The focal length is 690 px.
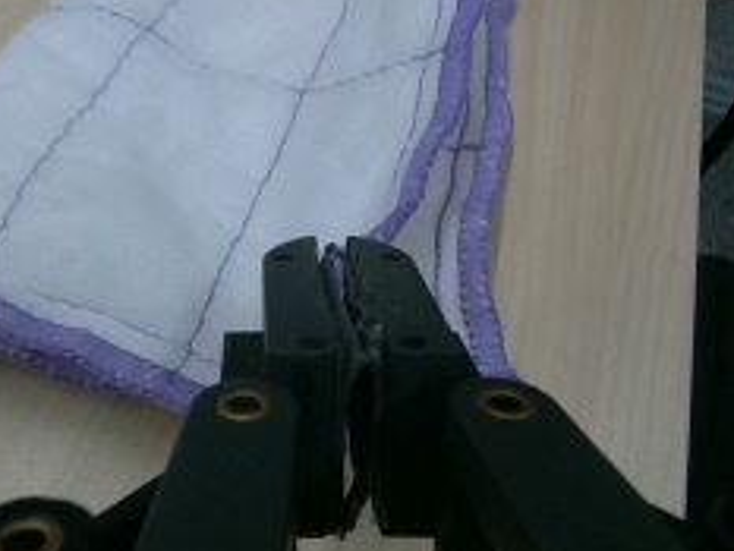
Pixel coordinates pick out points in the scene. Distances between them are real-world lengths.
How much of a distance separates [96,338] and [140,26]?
0.321ft

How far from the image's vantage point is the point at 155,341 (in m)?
0.12

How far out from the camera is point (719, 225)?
43.09 inches

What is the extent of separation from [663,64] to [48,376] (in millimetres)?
197

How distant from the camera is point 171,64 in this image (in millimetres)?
176

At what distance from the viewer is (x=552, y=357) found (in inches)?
6.13

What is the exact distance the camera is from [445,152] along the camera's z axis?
174mm

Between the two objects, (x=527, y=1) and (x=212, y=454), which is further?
(x=527, y=1)

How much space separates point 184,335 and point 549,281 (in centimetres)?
8.9

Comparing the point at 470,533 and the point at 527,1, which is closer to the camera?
the point at 470,533

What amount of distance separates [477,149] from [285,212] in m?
0.06

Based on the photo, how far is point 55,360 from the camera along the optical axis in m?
0.12

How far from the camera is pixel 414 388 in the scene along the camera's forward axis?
78 millimetres

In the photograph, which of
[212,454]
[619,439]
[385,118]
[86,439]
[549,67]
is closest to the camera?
[212,454]

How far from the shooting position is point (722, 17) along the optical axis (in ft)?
4.39

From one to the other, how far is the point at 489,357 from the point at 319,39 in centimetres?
10.6

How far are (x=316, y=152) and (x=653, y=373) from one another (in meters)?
0.09

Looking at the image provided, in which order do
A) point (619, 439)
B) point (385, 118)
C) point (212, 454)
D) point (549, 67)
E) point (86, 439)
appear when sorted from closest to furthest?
point (212, 454), point (86, 439), point (619, 439), point (385, 118), point (549, 67)

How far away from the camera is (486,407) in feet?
0.24

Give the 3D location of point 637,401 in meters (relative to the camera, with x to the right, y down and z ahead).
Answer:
(0.056, 0.026, 0.154)

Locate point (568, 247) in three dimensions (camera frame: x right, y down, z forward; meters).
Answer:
(0.048, -0.007, 0.174)

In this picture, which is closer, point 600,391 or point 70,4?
point 600,391

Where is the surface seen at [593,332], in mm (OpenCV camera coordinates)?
(50, 12, 161)
